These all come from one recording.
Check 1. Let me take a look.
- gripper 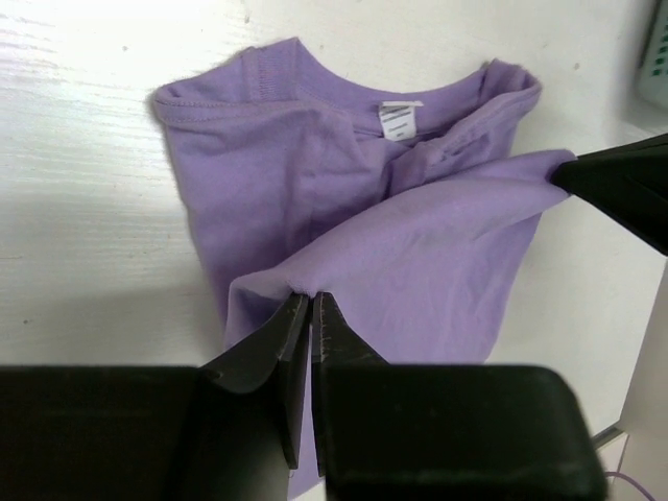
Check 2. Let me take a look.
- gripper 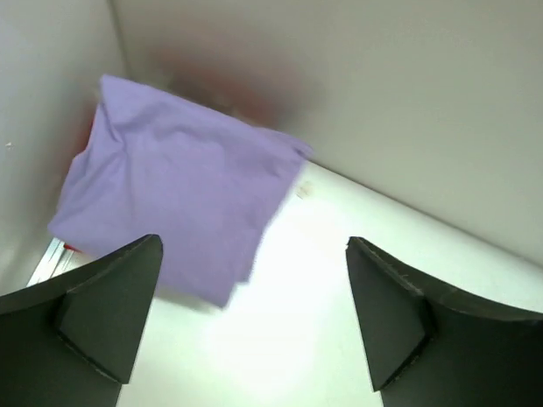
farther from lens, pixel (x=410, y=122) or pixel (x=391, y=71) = Pixel (x=410, y=122)
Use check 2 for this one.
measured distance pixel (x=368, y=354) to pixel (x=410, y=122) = 14.5 inches
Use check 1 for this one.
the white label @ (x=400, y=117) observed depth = 10.0 inches
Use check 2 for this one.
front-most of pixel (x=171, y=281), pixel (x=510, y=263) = Pixel (x=171, y=281)
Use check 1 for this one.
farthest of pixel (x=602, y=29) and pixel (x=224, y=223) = Pixel (x=602, y=29)
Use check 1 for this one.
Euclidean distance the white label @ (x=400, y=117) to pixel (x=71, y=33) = 6.8 inches
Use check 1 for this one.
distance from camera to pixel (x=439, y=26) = 10.1 inches
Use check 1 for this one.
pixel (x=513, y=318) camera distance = 15.8 inches
